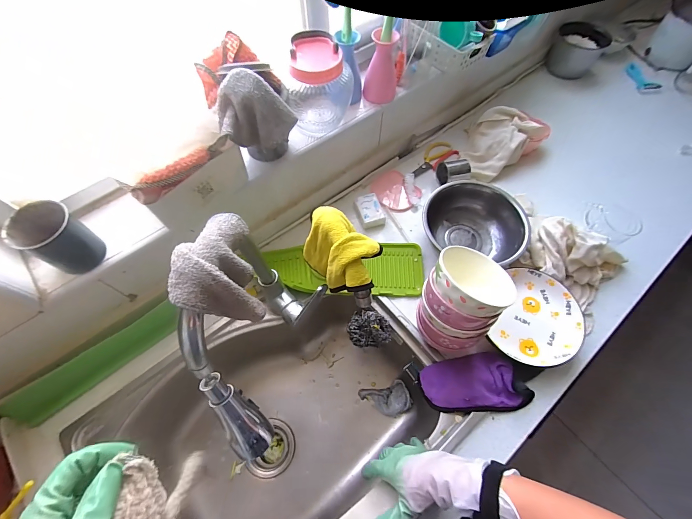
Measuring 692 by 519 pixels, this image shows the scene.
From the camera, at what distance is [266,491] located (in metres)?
0.648

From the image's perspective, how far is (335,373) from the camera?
749 mm

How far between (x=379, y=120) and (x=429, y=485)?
649 millimetres

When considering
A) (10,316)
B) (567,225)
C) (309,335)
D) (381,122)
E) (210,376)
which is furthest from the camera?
(309,335)

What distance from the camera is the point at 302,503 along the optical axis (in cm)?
63.5

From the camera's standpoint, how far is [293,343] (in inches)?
30.22

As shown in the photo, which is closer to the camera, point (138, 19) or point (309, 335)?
point (138, 19)

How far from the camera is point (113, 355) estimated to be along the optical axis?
0.578m

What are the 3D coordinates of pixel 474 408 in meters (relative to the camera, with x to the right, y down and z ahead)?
(0.212, 0.245, 0.526)

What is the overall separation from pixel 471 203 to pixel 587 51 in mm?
675

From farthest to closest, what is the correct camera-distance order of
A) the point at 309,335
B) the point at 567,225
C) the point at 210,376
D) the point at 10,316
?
the point at 309,335
the point at 567,225
the point at 10,316
the point at 210,376

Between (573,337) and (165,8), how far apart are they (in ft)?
2.975

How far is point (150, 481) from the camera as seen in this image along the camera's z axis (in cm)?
29.2

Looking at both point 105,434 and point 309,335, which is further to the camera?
point 309,335

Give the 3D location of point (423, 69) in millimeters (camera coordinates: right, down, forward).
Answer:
(167, -409, 688)

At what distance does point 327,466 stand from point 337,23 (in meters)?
0.875

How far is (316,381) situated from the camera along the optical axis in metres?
0.742

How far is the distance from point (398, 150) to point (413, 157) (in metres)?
0.043

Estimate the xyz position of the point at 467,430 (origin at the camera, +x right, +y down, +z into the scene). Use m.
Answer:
(0.198, 0.278, 0.519)

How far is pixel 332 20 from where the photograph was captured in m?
0.593

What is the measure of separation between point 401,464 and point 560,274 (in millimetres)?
455

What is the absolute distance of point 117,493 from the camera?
273mm

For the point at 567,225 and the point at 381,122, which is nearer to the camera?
the point at 567,225
